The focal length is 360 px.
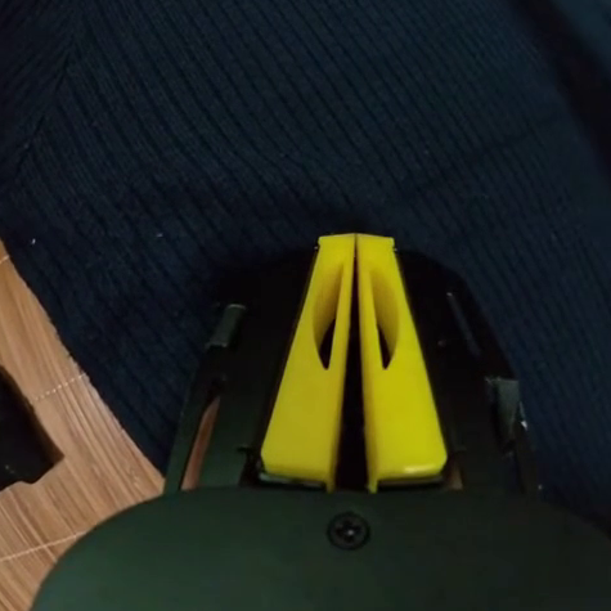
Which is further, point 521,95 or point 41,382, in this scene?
point 521,95

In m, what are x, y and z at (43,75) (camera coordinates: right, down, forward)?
(-0.164, -0.128, 0.158)

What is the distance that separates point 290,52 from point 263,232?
0.118 metres

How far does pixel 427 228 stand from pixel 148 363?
0.162 meters

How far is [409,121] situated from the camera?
0.653ft

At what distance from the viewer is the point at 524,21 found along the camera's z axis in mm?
221

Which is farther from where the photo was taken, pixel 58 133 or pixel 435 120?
pixel 435 120

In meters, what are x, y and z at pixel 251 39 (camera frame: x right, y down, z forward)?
(-0.038, -0.160, 0.184)

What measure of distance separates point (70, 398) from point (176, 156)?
142 millimetres

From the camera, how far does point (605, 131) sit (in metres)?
0.227

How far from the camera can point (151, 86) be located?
6.77 inches

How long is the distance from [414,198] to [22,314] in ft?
0.765

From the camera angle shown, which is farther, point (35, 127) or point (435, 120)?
point (435, 120)

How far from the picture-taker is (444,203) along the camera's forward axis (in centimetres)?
19.7

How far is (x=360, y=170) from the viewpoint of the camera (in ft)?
0.626

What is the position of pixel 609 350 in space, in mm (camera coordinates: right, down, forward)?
(228, 44, 216)

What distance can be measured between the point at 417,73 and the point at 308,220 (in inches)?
5.29

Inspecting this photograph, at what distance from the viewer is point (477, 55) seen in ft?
0.695

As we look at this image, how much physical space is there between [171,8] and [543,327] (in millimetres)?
317

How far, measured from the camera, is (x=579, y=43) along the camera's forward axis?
22.9cm

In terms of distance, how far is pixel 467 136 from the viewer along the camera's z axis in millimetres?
204
